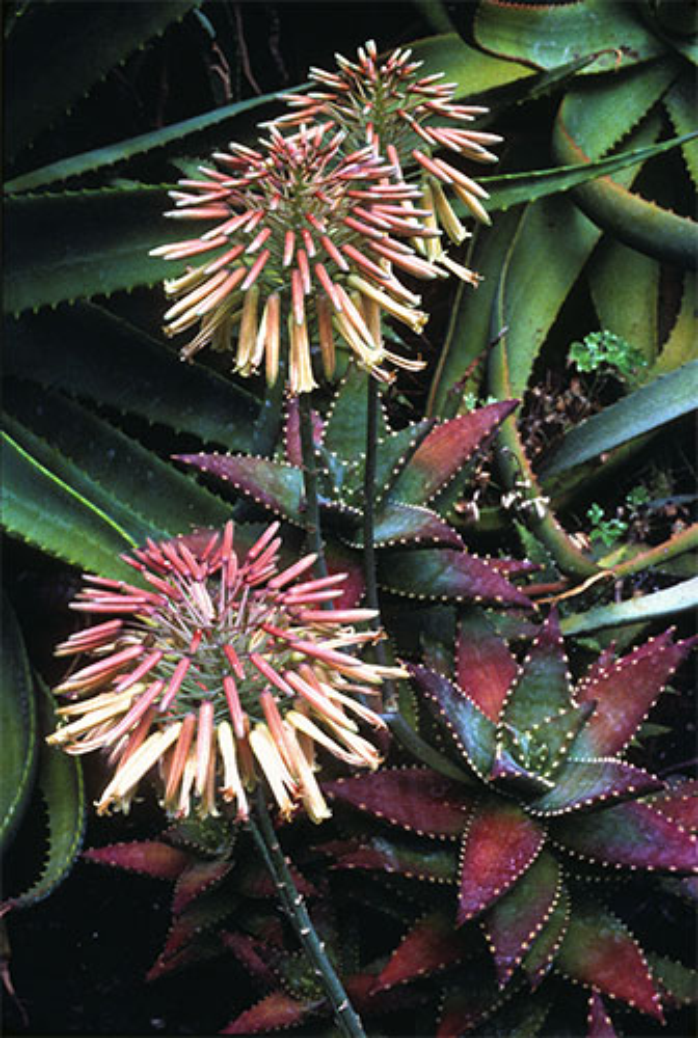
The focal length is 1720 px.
The physical length of the succulent rosette at pixel (395, 501) comes to roughly 18.6 cm.
Along the camera's viewing axis, the flower stem at pixel (368, 524) is 76.3 cm out.
The estimated distance from the pointed leaf at pixel (127, 372) to the flower stem at pixel (368, 524) is 29.1 cm.
From the succulent rosette at pixel (395, 501) to the green aloe leaf at pixel (115, 468) it is 19.8 cm.
Of the flower stalk at pixel (310, 486) and the pointed leaf at pixel (127, 372), the camera is closer to the flower stalk.
